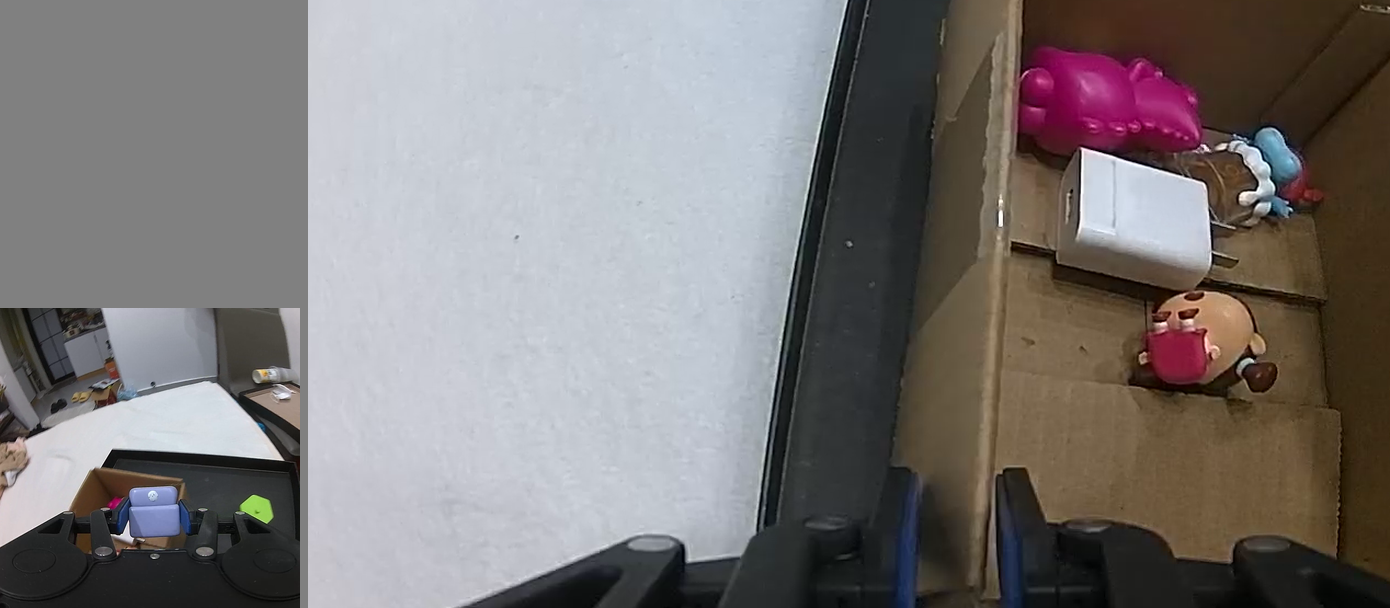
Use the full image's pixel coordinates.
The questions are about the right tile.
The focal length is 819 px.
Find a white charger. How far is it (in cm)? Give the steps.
Location: (1133, 226)
Endpoints: (1059, 202), (1210, 239)
Span in the image = √((1210 − 1059)² + (239 − 202)²) = 155 px
Physical span ≈ 4.9 cm
Distance = focal length × physical span ÷ span in the image = 819 × 4.9 ÷ 155 = 25.9 cm
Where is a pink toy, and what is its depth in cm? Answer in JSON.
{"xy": [1100, 101], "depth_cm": 25.5}
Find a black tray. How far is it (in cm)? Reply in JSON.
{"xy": [849, 243], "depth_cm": 25.9}
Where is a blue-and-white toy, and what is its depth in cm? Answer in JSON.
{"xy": [1276, 167], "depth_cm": 27.3}
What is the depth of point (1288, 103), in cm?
28.1
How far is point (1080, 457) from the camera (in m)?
0.234
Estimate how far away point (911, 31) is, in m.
0.302
